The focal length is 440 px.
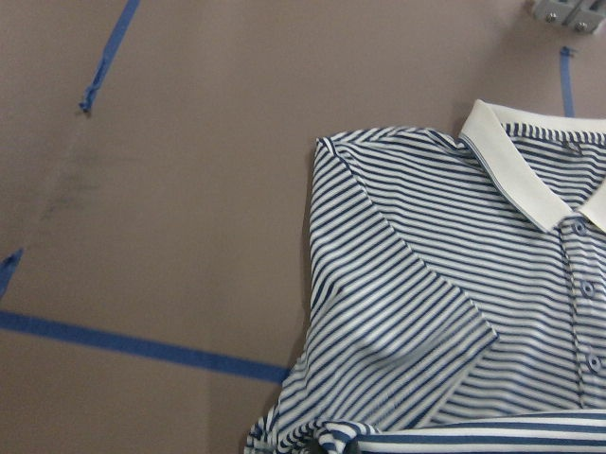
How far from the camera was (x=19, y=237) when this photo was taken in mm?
278

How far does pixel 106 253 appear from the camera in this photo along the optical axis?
283 millimetres

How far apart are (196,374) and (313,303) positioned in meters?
0.084

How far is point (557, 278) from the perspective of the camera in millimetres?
322

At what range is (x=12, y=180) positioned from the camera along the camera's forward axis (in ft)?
0.961

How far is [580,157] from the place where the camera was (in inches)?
14.75

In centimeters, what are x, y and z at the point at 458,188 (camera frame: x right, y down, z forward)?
(12.3, -3.2, 34.9)

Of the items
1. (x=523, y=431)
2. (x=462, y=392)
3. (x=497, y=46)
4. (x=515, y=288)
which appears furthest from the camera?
(x=497, y=46)

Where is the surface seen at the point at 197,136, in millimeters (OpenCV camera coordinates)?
(-79, -69, 329)

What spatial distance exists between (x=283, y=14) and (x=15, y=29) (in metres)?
0.217

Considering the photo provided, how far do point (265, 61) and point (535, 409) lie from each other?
32.5 cm

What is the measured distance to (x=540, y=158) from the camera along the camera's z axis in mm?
370

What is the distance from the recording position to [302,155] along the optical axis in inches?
13.26

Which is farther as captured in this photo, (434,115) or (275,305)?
(434,115)

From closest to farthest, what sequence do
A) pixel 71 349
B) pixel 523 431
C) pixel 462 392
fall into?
1. pixel 523 431
2. pixel 71 349
3. pixel 462 392

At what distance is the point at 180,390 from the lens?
0.842ft

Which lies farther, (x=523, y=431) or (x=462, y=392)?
(x=462, y=392)

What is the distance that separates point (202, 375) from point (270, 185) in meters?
0.137

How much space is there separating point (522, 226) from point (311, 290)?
17.5 centimetres

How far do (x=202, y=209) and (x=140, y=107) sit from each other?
9.8cm

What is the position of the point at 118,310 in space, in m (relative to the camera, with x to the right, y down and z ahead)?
(-0.113, 0.050, 0.270)

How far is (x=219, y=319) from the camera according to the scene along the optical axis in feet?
0.908

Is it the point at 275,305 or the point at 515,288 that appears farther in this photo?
the point at 515,288
